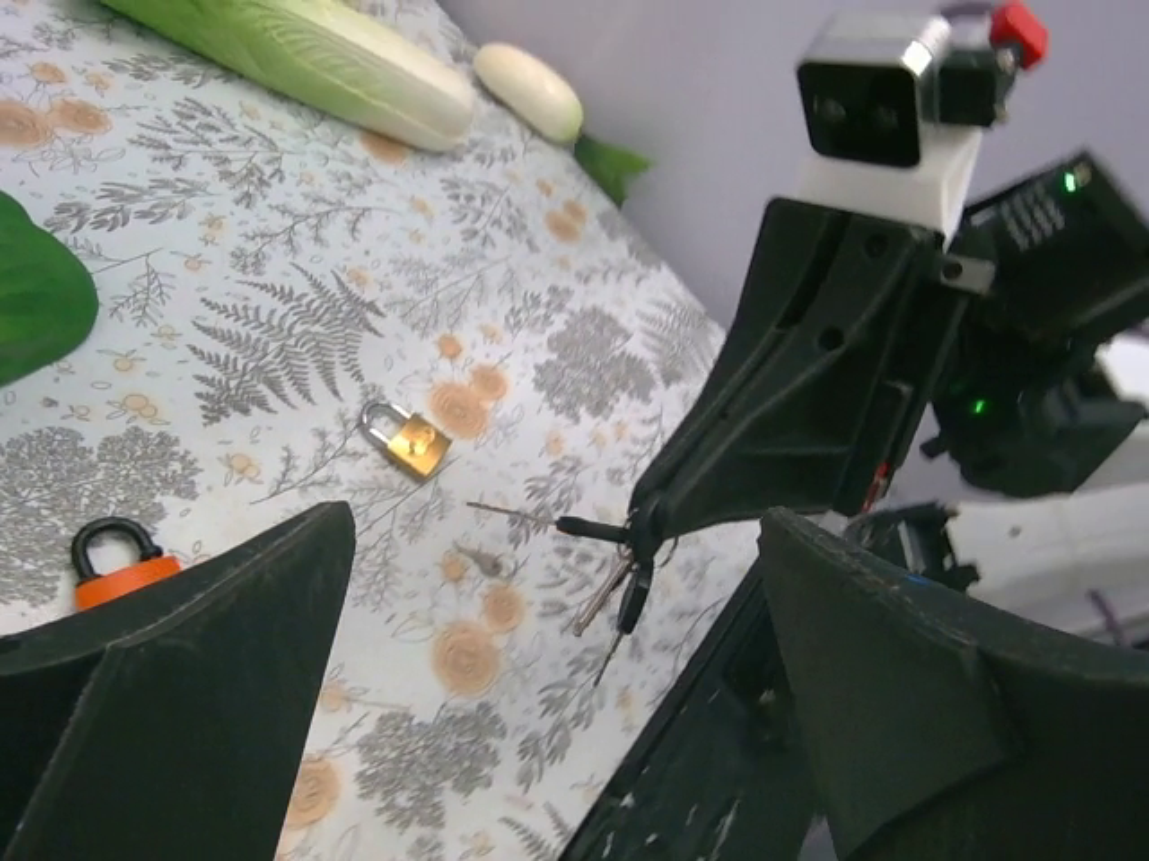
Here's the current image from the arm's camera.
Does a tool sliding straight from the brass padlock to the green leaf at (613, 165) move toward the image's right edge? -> yes
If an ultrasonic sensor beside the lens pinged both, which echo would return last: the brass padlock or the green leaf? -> the green leaf
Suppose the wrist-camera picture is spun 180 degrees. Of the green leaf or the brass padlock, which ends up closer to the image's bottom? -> the green leaf
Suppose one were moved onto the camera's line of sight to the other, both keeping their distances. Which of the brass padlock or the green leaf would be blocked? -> the green leaf
